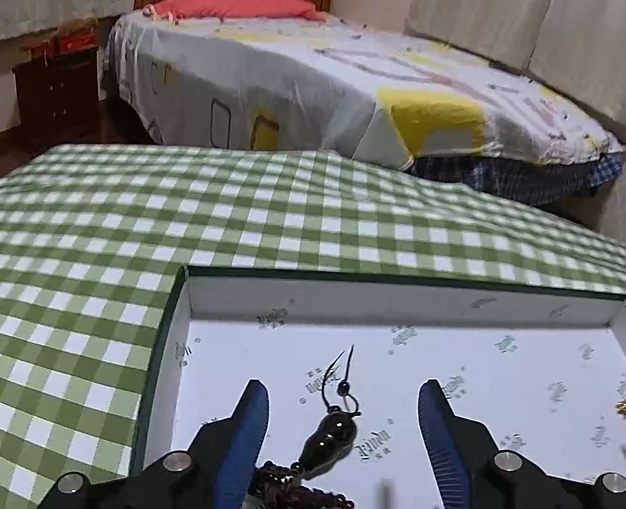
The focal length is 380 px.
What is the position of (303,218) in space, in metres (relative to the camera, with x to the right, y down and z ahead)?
(-0.008, -0.029, 0.296)

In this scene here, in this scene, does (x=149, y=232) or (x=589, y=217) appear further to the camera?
(x=589, y=217)

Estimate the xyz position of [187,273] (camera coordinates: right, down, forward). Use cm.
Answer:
(-6.6, 0.9, 18.9)

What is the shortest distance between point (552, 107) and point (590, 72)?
18.53 inches

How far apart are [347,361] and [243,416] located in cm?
11.1

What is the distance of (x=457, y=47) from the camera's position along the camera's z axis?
161.6 centimetres

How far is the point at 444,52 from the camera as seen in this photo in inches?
56.12

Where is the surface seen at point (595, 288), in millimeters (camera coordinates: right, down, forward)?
(265, 25, 280)

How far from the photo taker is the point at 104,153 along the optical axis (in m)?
0.409

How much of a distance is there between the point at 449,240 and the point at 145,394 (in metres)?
0.248

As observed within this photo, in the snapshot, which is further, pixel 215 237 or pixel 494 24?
pixel 494 24

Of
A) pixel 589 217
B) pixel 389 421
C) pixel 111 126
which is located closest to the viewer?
pixel 389 421

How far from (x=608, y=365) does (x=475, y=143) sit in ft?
1.342

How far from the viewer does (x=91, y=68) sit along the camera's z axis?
148.7 centimetres

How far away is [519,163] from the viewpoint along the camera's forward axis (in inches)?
26.07

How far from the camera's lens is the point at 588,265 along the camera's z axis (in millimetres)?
300

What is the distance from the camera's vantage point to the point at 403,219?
0.304m

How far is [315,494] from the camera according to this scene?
0.405 feet

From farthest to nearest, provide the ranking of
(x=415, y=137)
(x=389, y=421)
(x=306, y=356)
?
1. (x=415, y=137)
2. (x=306, y=356)
3. (x=389, y=421)

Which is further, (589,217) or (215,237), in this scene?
(589,217)

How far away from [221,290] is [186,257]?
0.210 ft

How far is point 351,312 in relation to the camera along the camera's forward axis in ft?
0.699

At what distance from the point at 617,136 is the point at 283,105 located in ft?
4.817
